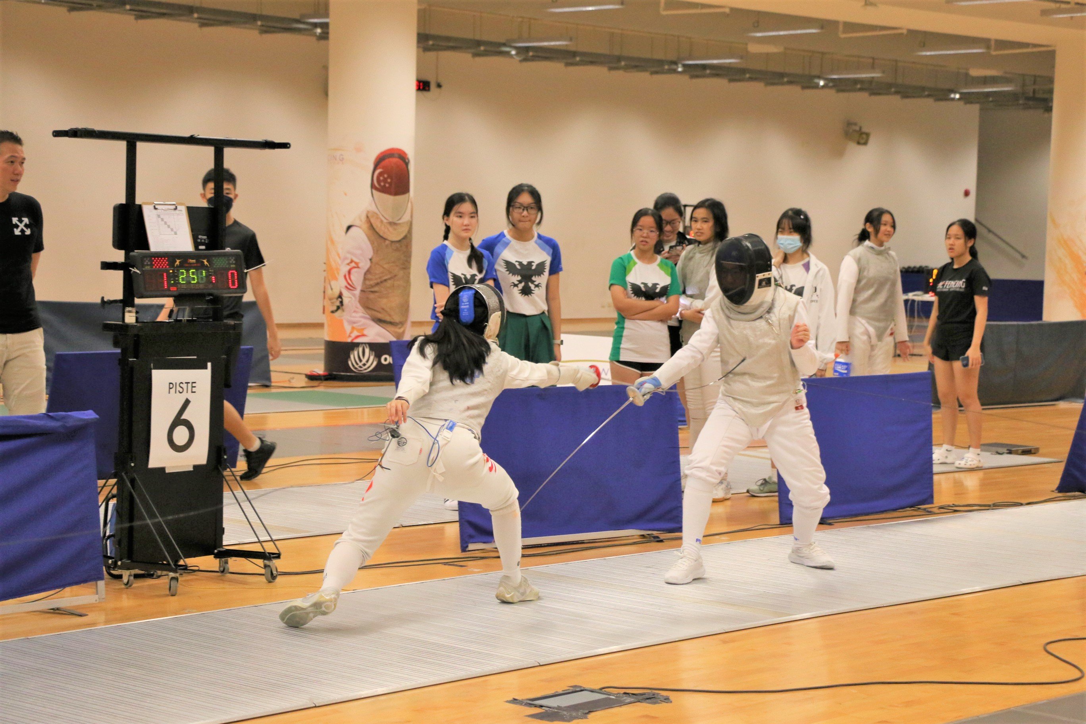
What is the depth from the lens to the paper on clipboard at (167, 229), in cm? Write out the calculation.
Opposite edges: (145, 226), (190, 226)
Physical size parallel to the image plane ≈ 15.8 cm
Size in the image = 190 - 145 = 45 px
Focal length ≈ 2410 px
Depth = focal length · physical size / size in the image = 2410 · 15.8 / 45 = 846.2 cm
